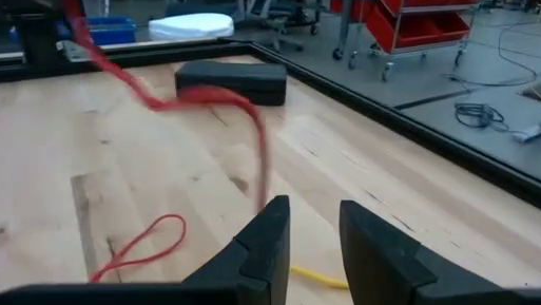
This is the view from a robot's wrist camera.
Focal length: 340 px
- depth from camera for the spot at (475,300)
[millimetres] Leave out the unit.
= 43
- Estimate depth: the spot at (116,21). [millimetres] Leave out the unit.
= 1949
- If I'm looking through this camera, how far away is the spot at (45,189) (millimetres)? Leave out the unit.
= 313
